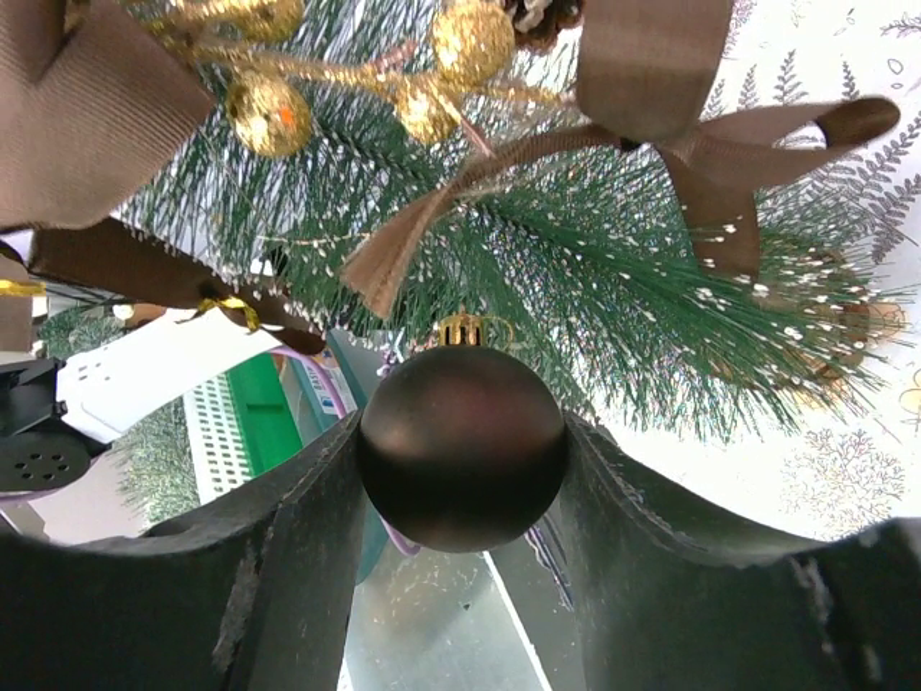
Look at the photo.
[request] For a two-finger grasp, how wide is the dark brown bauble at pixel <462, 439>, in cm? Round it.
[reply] 4 centimeters
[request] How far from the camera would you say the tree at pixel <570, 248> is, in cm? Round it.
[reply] 18 centimeters
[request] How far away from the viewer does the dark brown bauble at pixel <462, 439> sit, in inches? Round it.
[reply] 5 inches
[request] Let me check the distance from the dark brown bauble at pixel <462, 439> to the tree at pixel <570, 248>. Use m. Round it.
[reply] 0.09 meters
